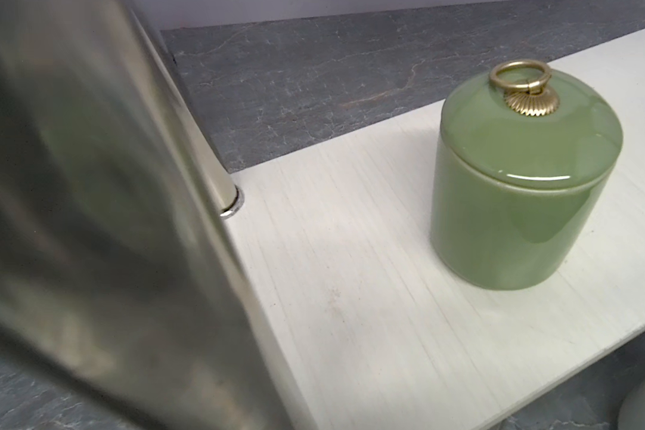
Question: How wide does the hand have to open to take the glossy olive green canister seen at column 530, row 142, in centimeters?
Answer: 6.7

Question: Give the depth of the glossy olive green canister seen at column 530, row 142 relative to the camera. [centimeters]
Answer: 15.4

